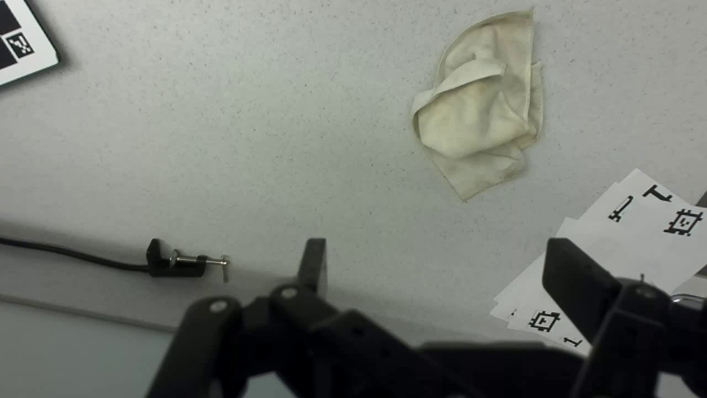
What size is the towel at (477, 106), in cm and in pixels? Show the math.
Real span ~ 19.8 cm
Opposite edges: (466, 30), (490, 186)
Span in pixels = sqrt((490 - 466)**2 + (186 - 30)**2) = 158 px
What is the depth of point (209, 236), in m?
0.62
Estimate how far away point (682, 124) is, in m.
0.49
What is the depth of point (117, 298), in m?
0.60
